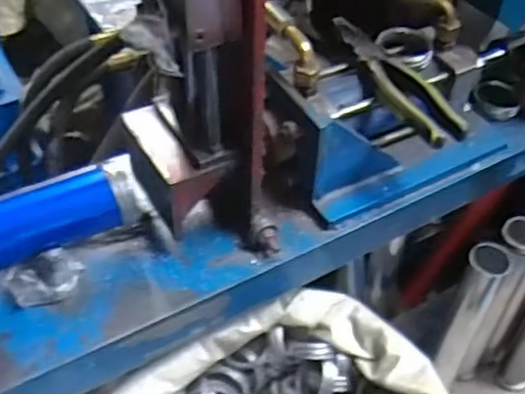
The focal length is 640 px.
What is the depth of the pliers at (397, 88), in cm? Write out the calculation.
Edge pixels: (333, 23), (463, 139)
Actual size parallel to the image plane ≈ 17.0 cm
Size in pixels = √((463 − 333)² + (139 − 23)²) = 174 px
Distance = focal length × actual size / size in pixels = 640 × 17.0 / 174 = 62.5 cm
